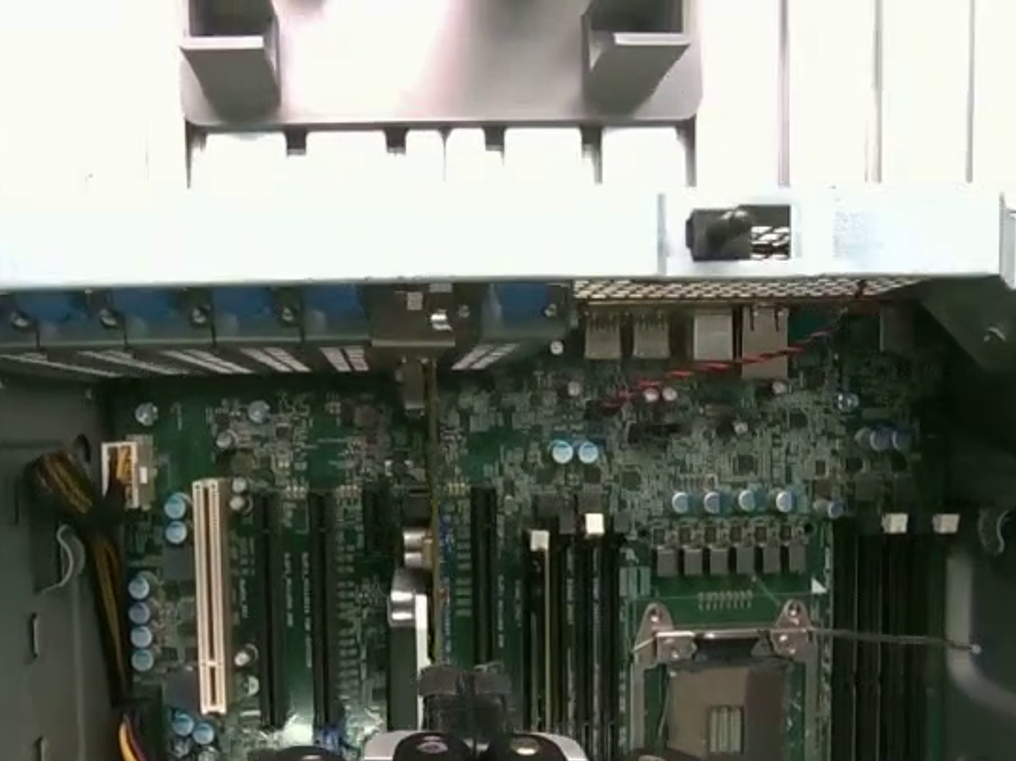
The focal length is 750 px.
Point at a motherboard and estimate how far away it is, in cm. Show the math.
Location: (573, 527)
Endpoints: (127, 543), (832, 556)
Span in the image = sqrt((832 - 127)^2 + (556 - 543)^2) = 705 px
True span ≈ 27.4 cm
Depth = focal length * true span / span in the image = 750 * 27.4 / 705 = 29.1 cm
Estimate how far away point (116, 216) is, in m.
0.13
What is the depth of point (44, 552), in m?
0.23
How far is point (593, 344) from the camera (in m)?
0.27
